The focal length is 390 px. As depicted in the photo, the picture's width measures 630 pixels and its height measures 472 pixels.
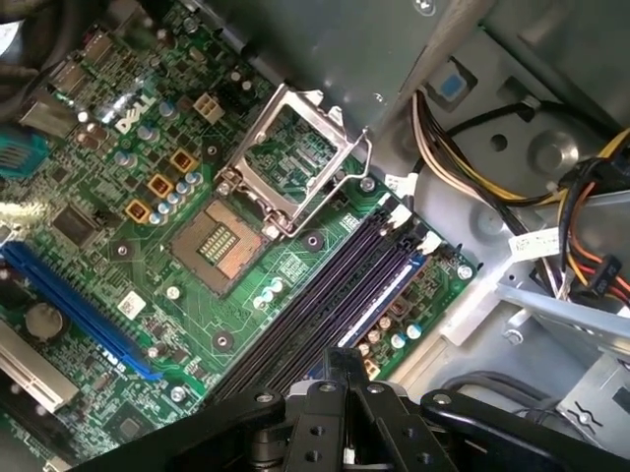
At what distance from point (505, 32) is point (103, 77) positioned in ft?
0.74

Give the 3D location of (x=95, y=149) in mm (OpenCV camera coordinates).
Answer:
(-122, -51, 214)

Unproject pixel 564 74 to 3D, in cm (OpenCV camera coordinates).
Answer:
(13.4, -9.0, 20.7)

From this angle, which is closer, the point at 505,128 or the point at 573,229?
the point at 573,229

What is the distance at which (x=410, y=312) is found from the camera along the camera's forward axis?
215mm

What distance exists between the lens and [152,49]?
21.3 cm

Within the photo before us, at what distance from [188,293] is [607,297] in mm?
229

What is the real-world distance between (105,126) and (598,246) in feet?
0.88

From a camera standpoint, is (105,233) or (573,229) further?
(105,233)

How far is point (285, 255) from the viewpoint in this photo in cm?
21.5

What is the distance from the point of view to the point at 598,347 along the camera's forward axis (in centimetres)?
17.2

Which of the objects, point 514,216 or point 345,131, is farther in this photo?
point 514,216

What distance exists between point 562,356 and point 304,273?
0.523 feet

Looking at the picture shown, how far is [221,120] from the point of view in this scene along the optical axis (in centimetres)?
21.4

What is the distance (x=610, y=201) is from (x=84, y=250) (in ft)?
0.85

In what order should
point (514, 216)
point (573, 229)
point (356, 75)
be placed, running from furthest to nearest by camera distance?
point (514, 216)
point (573, 229)
point (356, 75)

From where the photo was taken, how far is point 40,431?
209 millimetres

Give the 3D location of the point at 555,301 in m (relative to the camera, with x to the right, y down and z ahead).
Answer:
(0.102, 0.026, 0.163)

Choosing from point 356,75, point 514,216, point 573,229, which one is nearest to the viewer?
point 356,75

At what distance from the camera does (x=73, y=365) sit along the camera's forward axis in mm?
216

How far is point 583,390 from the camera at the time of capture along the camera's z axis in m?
0.17

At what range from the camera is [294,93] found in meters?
0.19
